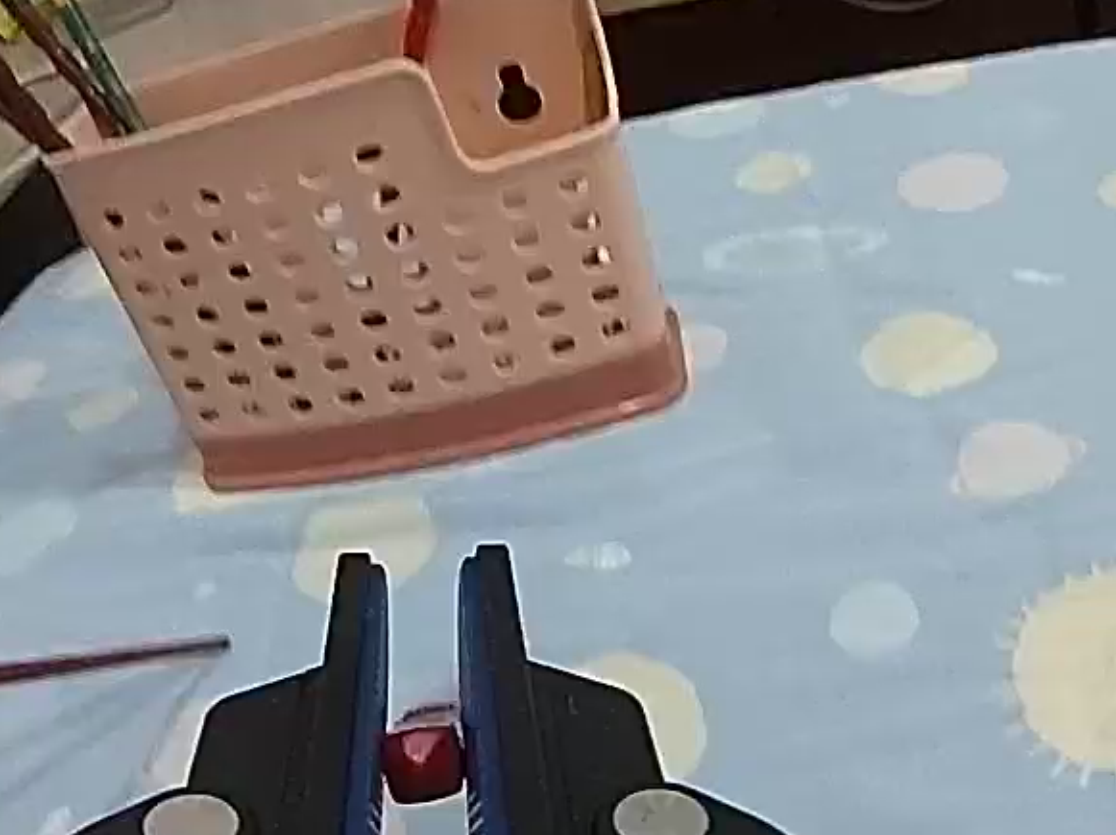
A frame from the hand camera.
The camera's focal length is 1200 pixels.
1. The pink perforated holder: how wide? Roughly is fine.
18 cm
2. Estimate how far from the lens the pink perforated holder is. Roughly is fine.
39 cm
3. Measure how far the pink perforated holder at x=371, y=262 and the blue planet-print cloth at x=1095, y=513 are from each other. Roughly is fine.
24 cm
